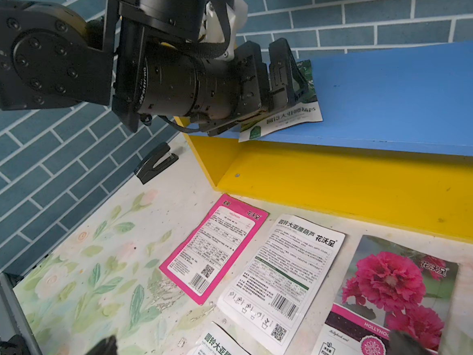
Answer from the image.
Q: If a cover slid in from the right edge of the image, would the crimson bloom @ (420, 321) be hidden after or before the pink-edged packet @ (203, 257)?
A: Before
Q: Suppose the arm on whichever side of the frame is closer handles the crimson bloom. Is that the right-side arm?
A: Yes
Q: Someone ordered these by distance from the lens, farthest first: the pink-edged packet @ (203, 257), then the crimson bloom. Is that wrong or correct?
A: Correct
